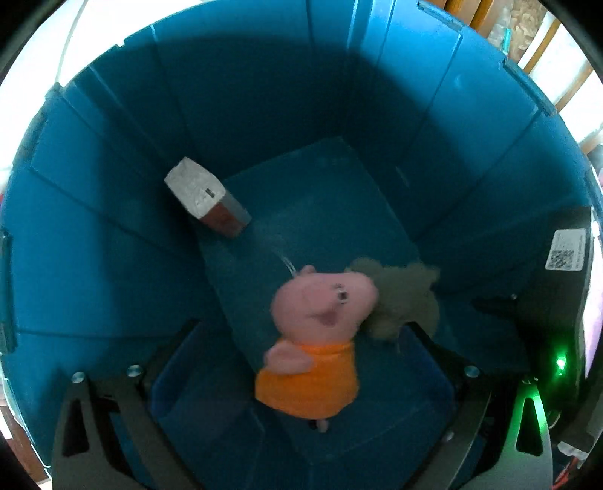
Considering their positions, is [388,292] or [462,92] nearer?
[462,92]

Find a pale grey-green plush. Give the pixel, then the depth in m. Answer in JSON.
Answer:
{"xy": [400, 302], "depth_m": 0.270}

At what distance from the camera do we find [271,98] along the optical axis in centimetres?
26.5

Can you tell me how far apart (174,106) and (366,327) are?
1.202ft

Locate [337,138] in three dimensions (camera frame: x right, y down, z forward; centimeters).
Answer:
(6.9, -21.2, 39.2)

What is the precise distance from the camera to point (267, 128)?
12.39 inches

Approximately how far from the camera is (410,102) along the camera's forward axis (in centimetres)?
21.9

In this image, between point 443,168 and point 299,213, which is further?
point 299,213

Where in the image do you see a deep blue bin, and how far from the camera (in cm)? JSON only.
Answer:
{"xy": [113, 241], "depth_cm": 14.5}

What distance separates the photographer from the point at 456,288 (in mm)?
287

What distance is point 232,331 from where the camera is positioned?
1.027ft

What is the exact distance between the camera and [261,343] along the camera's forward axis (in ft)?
1.033

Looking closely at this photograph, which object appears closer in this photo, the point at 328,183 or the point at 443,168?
the point at 443,168

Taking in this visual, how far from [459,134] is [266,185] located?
292 mm

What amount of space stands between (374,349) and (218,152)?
0.375m

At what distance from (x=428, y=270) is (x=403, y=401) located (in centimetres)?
21.6

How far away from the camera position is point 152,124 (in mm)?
209

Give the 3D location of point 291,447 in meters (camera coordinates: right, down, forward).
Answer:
(-0.014, 0.293, 0.259)

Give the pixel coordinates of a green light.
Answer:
(558, 362)

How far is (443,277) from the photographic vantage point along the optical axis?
310 millimetres

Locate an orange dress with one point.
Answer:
[323, 383]
